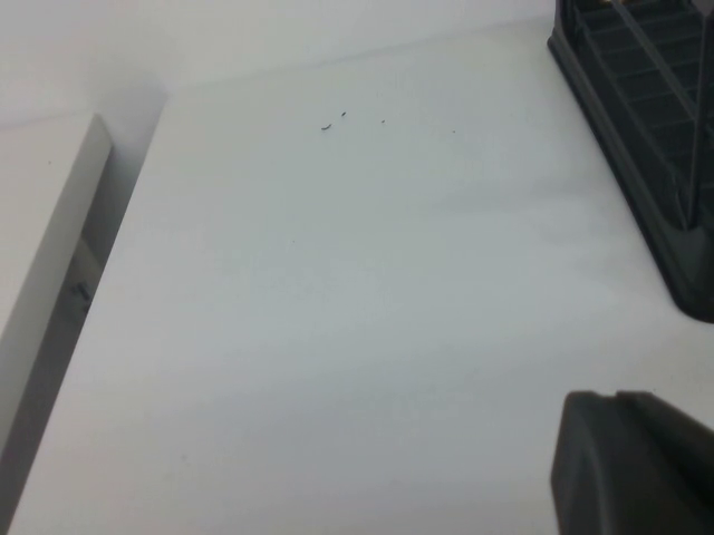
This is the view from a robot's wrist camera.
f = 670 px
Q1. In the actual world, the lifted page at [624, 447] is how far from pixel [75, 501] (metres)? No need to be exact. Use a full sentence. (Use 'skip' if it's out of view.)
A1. skip

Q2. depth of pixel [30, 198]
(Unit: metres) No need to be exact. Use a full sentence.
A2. The camera is separated from pixel [30, 198] by 0.51 m.

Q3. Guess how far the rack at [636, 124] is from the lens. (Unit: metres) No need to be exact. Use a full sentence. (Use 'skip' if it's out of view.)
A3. By my estimate, the rack at [636, 124] is 0.37 m from the camera.

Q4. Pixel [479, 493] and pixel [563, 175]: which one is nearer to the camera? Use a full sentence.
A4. Between pixel [479, 493] and pixel [563, 175], the one closer to the camera is pixel [479, 493].

